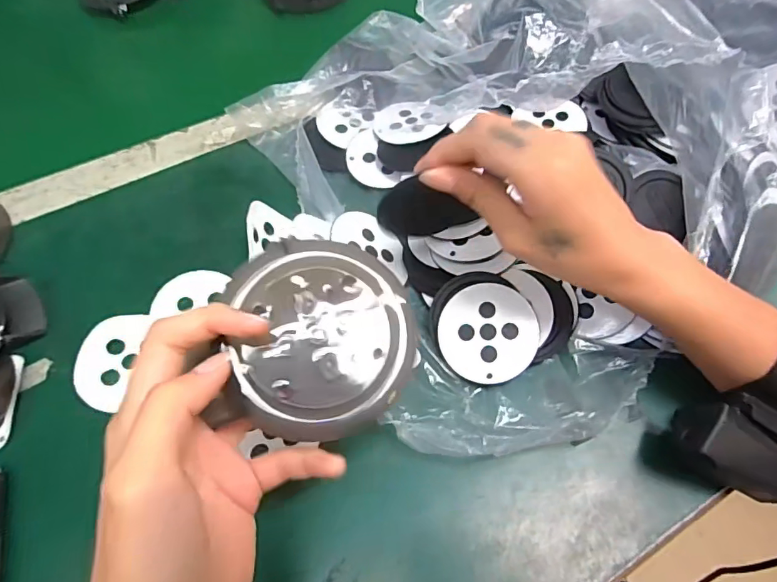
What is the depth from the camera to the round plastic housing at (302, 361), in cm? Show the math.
Edge pixels: (187, 357), (417, 357)
True size parallel to the image plane ≈ 10.9 cm
Apparent size = 417 - 187 = 230 px
Focal length ≈ 490 px
Depth = focal length × true size / apparent size = 490 × 10.9 / 230 = 23.2 cm
